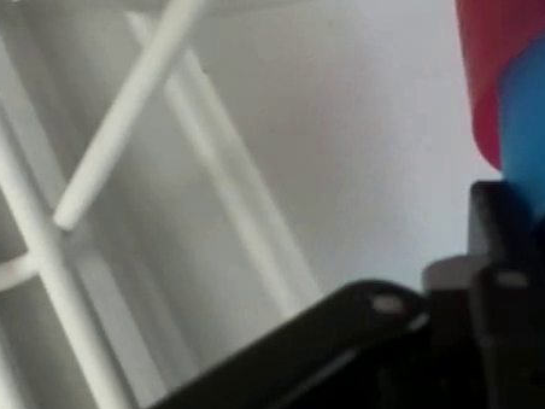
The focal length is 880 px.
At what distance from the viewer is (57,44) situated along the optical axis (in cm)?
21.0

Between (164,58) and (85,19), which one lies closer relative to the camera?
(164,58)

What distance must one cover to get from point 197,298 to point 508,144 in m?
0.08

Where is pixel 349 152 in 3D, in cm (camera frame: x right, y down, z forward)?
(2.0, -1.4, 23.2)

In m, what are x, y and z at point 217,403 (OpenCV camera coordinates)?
(-0.006, 0.022, 0.102)

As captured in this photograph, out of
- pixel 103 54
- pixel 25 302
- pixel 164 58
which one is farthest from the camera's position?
pixel 103 54

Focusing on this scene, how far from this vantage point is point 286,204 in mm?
218

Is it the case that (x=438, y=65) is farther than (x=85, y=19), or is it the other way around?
(x=438, y=65)

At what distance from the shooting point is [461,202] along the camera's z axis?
236 millimetres

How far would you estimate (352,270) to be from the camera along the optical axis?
0.21 meters

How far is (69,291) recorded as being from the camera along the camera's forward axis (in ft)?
0.50

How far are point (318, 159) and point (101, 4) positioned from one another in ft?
0.22

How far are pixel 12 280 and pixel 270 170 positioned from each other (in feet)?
0.24

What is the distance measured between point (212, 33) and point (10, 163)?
0.289ft

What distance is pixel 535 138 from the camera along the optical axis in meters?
0.15

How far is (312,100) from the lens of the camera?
235 millimetres

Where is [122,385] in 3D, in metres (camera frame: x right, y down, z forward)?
(-0.024, 0.029, 0.150)

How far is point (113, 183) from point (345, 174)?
0.06 m

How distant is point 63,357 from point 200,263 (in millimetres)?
42

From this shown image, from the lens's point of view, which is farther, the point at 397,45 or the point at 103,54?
the point at 397,45

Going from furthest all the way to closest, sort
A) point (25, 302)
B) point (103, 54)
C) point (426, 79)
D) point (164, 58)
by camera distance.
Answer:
point (426, 79) → point (103, 54) → point (25, 302) → point (164, 58)

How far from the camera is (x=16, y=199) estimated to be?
6.17 inches

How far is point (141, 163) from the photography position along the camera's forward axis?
0.683ft
